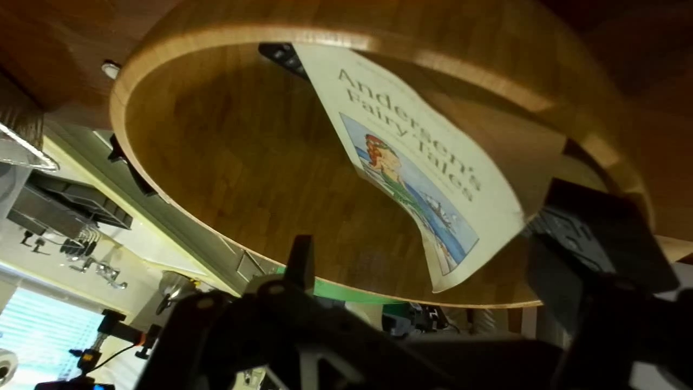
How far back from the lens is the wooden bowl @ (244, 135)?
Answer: Approximately 12.7 inches.
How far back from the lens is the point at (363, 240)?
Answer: Approximately 14.3 inches.
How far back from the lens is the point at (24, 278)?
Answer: Approximately 66.1 inches.
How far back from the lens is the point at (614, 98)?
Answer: Approximately 5.4 inches.
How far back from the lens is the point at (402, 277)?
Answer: Approximately 13.6 inches.
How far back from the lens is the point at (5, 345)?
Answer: Approximately 66.8 inches.
